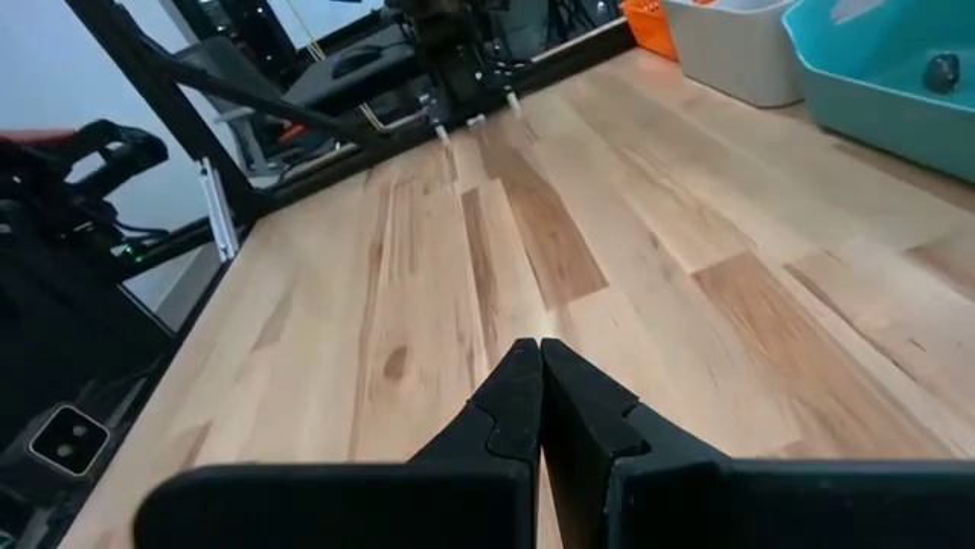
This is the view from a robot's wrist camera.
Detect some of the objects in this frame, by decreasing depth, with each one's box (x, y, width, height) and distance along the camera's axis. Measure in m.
black office chair: [175, 35, 153, 142]; 2.656 m
white plastic bin: [663, 0, 140, 107]; 0.392 m
teal plastic bin: [783, 0, 192, 181]; 0.362 m
dark round object: [923, 53, 38, 42]; 0.323 m

